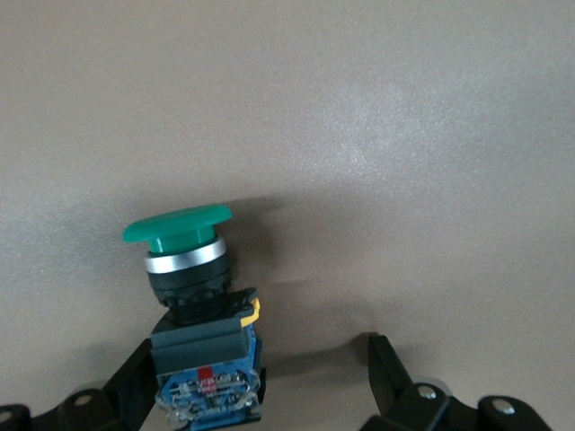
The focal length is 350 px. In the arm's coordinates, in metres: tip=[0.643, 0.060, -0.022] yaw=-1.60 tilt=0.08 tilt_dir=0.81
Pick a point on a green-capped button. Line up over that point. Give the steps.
Green-capped button: pixel (176, 233)
Where the gripper would land: (266, 343)
Gap right in the image: about -0.027 m
Gap up in the image: about 0.057 m
Image right, in the arm's axes = (cos(yaw), sin(yaw)) = (cos(-1.60), sin(-1.60)) = (-0.029, -1.000)
Image up, in the arm's axes = (-sin(yaw), cos(yaw)) = (1.000, -0.029)
Move = gap right * image right + gap up * image up = -0.027 * (-0.029, -1.000) + 0.057 * (1.000, -0.029) = (0.058, 0.025) m
Target = tip + move = (0.643, 0.060) + (0.058, 0.025) = (0.701, 0.085) m
Length of the move = sqrt(0.058^2 + 0.025^2) = 0.063 m
Lined up before the move (within 0.02 m)? 0.063 >= 0.02, so no
